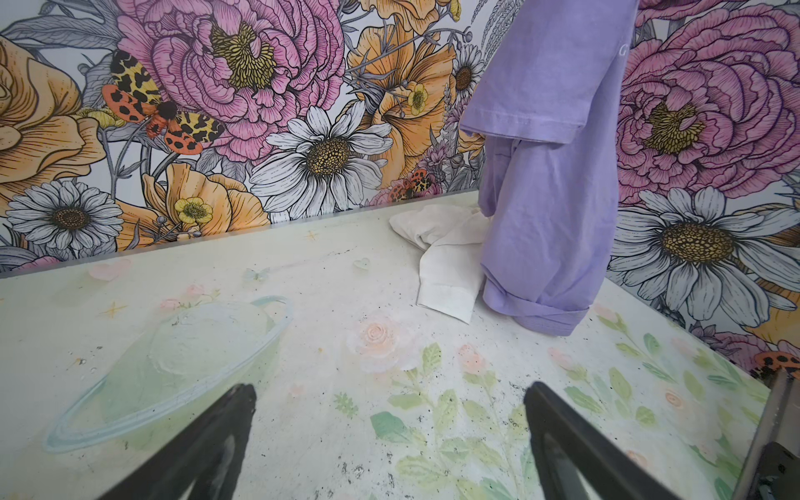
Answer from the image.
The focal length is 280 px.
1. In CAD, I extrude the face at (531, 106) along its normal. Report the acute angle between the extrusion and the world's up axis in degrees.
Approximately 87°.
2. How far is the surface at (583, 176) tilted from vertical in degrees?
Approximately 10°.
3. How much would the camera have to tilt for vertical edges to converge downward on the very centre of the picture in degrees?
Approximately 53°.
